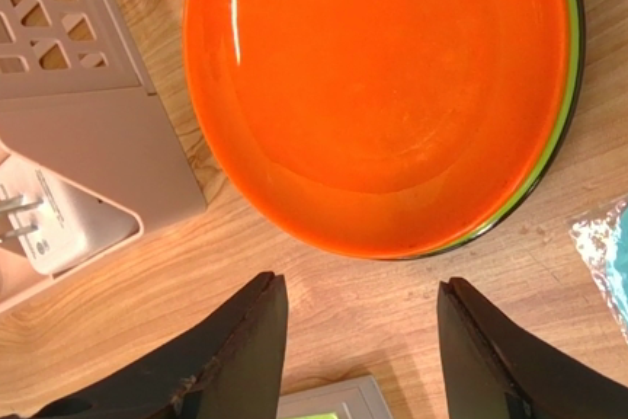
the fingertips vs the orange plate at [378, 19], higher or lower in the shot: lower
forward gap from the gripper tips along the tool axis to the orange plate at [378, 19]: 12 centimetres
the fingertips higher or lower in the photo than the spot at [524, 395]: higher
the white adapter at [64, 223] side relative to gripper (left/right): left
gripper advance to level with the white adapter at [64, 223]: 9 centimetres
